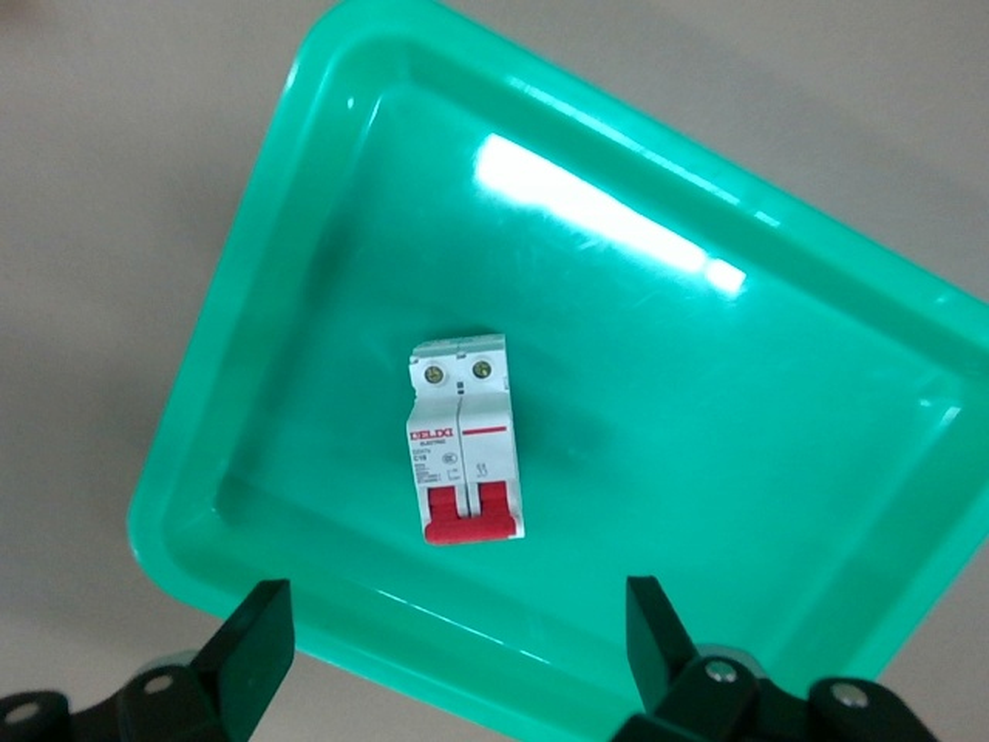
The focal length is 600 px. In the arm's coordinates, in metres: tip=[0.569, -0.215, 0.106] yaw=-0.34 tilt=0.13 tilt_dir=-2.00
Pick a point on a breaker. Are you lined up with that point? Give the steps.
Breaker: at (461, 432)
Where the gripper would land: (466, 516)
Error right in the image ≈ -0.002 m
Error up in the image ≈ 0.029 m
Image right, in the arm's axes = (cos(yaw), sin(yaw)) = (cos(-0.34), sin(-0.34)) = (0.943, -0.333)
Image up, in the arm's axes = (-sin(yaw), cos(yaw)) = (0.333, 0.943)
Move = error right · image right + error up · image up = -0.002 · (0.943, -0.333) + 0.029 · (0.333, 0.943) = (0.008, 0.028) m
Goal = tip + move = (0.569, -0.215) + (0.008, 0.028) = (0.577, -0.187) m
Length of the move = √(0.008² + 0.028²) = 0.029 m
Lined up (within 0.02 m)? 0.029 ≥ 0.02, so no
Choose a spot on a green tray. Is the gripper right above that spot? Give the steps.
Green tray: at (750, 393)
Where the gripper would land: (466, 516)
Error right in the image ≈ 0.122 m
Error up in the image ≈ 0.024 m
Image right, in the arm's axes = (cos(yaw), sin(yaw)) = (cos(-0.34), sin(-0.34)) = (0.943, -0.333)
Image up, in the arm's axes = (-sin(yaw), cos(yaw)) = (0.333, 0.943)
Move = error right · image right + error up · image up = 0.122 · (0.943, -0.333) + 0.024 · (0.333, 0.943) = (0.123, -0.018) m
Goal = tip + move = (0.569, -0.215) + (0.123, -0.018) = (0.692, -0.233) m
Length of the move = √(0.123² + (-0.018)²) = 0.124 m
Lined up (within 0.02 m)? 0.124 ≥ 0.02, so no
